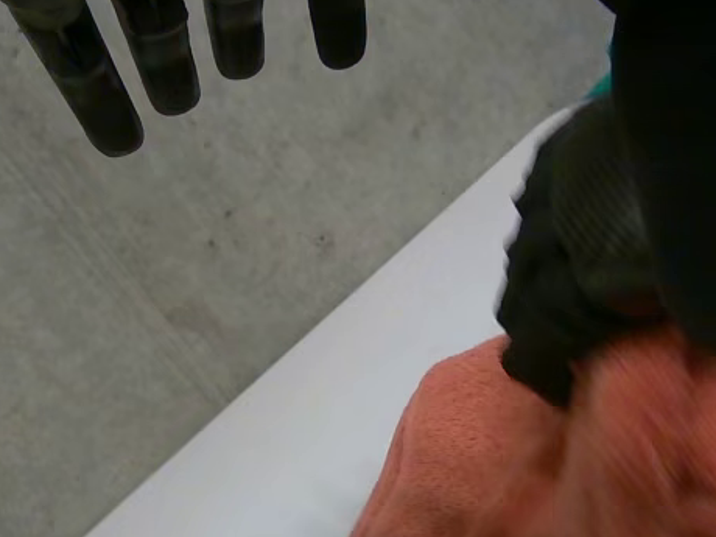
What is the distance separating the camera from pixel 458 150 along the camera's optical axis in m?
0.855

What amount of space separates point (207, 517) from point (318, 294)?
31.6cm

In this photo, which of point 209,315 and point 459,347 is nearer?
point 459,347

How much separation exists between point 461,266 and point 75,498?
1.483ft

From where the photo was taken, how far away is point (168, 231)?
65.6cm

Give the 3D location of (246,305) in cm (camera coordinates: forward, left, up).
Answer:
(69.6, 12.7, -4.3)

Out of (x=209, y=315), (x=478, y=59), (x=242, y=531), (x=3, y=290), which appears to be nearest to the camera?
(x=242, y=531)

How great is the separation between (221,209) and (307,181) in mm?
113

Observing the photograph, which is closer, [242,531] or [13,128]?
[242,531]

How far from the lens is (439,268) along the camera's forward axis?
2.134 feet

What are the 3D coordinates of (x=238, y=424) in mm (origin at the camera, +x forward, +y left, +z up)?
(611, 120, -157)

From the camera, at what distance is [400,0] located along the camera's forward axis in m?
0.814

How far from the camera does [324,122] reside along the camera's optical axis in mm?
753

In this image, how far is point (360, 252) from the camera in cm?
77.2

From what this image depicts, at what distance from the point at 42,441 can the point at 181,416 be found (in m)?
0.136

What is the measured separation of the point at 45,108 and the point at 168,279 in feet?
0.676

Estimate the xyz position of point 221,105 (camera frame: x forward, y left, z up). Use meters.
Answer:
(0.689, 0.153, 0.183)

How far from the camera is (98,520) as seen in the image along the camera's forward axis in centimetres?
60.9

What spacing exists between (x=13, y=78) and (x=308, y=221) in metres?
0.337

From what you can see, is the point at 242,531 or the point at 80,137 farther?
the point at 80,137

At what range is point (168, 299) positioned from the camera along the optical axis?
25.72 inches

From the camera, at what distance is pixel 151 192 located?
25.51 inches

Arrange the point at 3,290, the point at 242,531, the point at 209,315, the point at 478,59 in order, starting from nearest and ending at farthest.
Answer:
the point at 242,531 < the point at 3,290 < the point at 209,315 < the point at 478,59
